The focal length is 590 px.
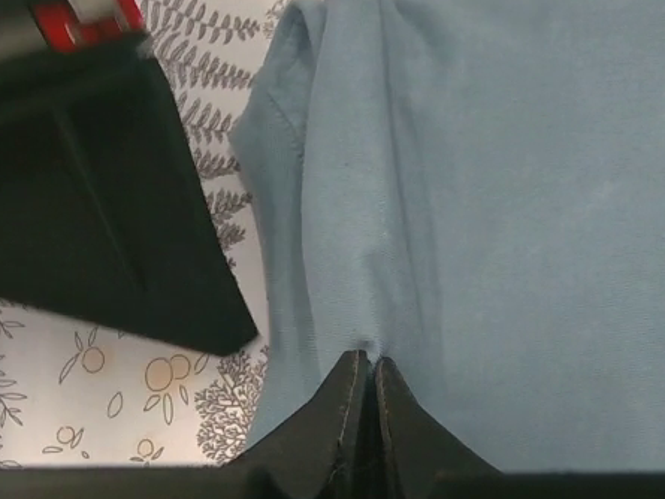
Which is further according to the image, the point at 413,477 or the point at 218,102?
the point at 218,102

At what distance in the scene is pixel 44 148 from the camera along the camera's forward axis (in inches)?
4.97

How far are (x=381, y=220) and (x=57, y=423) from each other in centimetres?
13.0

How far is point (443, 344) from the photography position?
18.1cm

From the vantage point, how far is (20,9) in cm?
11.4

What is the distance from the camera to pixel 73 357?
205 millimetres

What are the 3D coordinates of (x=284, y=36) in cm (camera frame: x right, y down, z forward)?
(-1.7, -7.6, 21.7)

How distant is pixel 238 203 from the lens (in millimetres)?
210

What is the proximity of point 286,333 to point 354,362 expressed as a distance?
0.206 ft

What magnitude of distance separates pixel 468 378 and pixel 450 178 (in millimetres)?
66

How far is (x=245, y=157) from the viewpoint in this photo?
0.21m

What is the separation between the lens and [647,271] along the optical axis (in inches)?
6.95

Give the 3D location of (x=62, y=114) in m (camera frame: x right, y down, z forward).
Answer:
(-0.054, -0.027, 0.123)

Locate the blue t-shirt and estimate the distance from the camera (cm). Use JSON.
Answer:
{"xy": [610, 202], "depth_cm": 18.3}

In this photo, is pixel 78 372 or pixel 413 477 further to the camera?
pixel 78 372

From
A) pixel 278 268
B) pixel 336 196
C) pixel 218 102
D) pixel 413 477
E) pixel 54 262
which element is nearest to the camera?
pixel 413 477

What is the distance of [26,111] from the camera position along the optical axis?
11.8 cm

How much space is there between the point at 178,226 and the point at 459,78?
0.11 m
